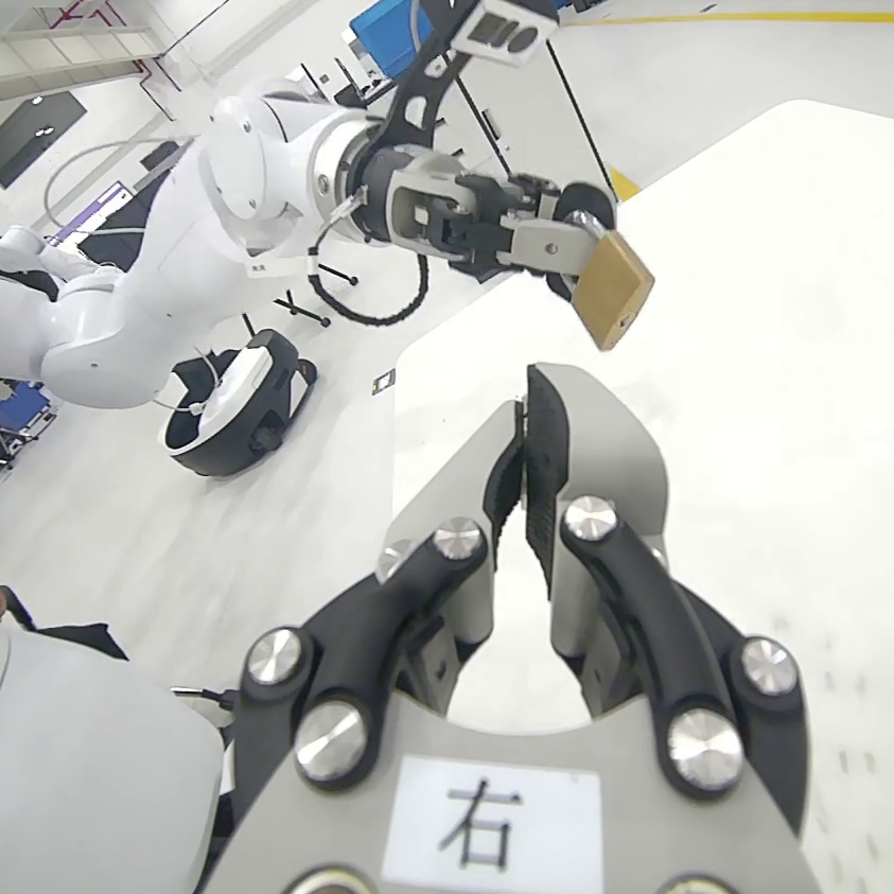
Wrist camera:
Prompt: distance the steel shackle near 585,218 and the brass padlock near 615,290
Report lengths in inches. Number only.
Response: 1.6

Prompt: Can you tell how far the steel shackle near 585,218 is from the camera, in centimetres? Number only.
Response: 23.9

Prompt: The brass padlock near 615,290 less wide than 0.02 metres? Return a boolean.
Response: false

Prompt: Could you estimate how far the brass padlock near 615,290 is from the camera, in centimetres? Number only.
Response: 22.4

